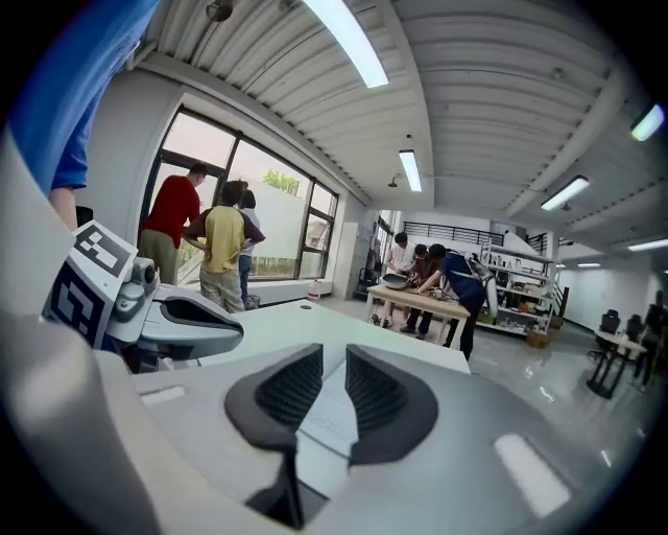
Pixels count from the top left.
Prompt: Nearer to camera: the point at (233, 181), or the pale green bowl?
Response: I'd need a view that shows the pale green bowl, and this one doesn't.

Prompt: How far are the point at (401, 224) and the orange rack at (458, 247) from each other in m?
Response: I can't spot any orange rack.

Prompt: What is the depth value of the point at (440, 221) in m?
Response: Roughly 4.60 meters.

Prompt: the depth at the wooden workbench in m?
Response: Depth: 1.33 meters.

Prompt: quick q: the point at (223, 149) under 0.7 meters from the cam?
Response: nope

